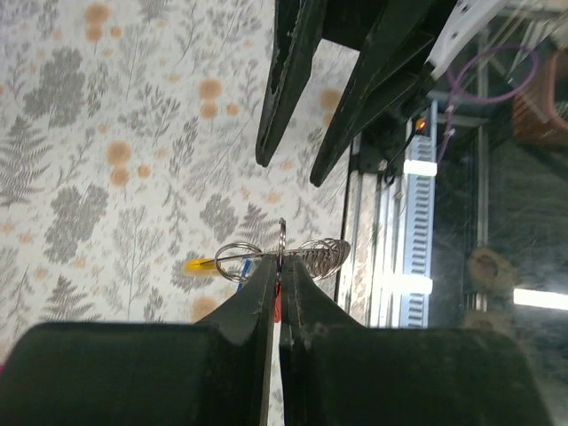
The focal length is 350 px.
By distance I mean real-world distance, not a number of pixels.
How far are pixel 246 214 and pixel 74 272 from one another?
0.269m

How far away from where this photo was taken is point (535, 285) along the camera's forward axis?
19.49 inches

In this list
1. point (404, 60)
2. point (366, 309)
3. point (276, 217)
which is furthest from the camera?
point (276, 217)

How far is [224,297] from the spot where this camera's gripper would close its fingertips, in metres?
0.369

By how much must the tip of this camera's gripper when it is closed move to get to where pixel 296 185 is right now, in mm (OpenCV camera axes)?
(20, -67, 385)

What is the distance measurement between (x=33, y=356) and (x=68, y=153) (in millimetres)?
625

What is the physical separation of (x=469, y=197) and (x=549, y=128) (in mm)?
189

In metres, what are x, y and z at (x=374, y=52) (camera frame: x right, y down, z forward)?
(0.030, -0.056, 0.116)

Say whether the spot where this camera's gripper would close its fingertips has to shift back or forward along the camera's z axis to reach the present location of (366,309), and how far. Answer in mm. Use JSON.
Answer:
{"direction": "forward", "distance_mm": 340}

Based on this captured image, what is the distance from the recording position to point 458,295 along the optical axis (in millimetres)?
492

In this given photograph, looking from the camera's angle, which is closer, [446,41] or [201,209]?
[446,41]

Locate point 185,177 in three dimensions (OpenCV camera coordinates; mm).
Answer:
(-157, -62, 539)

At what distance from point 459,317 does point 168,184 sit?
47.4 cm

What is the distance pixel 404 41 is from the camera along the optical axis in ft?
0.377

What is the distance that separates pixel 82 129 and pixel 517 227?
704 mm

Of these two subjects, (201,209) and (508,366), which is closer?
(508,366)

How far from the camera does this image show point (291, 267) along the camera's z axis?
121 millimetres

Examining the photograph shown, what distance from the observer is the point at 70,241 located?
0.517 m

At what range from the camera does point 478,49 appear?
1.955 ft

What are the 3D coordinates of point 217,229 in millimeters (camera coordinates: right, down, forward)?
(-102, 18, 519)

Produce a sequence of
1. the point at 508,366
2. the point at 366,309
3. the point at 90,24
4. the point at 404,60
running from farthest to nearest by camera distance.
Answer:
the point at 90,24, the point at 366,309, the point at 404,60, the point at 508,366

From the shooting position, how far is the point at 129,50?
0.597m

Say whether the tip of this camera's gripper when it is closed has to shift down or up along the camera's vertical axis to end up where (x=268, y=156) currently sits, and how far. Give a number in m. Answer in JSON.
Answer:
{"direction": "up", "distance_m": 0.043}

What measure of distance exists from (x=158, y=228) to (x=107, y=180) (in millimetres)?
117

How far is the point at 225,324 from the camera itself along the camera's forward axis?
0.074m

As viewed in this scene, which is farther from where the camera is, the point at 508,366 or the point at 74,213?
the point at 74,213

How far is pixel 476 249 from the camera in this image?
0.508 meters
